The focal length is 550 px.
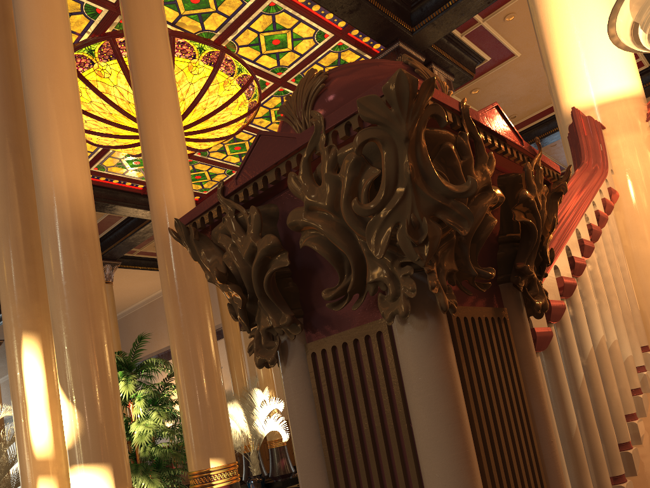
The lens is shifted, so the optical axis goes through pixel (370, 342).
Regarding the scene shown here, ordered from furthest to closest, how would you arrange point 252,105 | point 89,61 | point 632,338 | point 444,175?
point 252,105, point 89,61, point 632,338, point 444,175

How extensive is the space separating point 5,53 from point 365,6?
13.4 feet

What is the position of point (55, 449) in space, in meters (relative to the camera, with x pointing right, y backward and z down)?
(-2.25, -3.99, 0.77)

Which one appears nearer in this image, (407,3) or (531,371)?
(531,371)

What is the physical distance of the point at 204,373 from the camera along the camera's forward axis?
4.12 m

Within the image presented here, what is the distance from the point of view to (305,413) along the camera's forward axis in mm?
799

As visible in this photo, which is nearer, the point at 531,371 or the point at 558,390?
the point at 531,371

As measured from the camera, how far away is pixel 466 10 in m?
7.15

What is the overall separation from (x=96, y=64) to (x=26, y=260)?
4.01m

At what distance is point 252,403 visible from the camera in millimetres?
10455

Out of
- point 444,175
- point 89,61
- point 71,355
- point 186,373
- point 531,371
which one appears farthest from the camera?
point 89,61

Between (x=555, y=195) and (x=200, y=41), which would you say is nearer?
(x=555, y=195)

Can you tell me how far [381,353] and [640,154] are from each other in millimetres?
1940

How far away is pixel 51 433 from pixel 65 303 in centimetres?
108

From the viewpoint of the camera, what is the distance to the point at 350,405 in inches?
29.7

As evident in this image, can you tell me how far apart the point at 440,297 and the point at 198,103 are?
319 inches

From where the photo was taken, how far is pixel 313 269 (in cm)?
77

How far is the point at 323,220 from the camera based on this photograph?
67cm

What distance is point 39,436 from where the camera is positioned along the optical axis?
395 centimetres

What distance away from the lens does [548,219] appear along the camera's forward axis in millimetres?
904

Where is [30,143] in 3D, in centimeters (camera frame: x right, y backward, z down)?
(-229, -370, -133)

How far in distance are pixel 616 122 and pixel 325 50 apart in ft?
21.6

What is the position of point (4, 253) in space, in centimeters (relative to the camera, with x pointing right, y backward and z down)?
(-271, -410, -66)
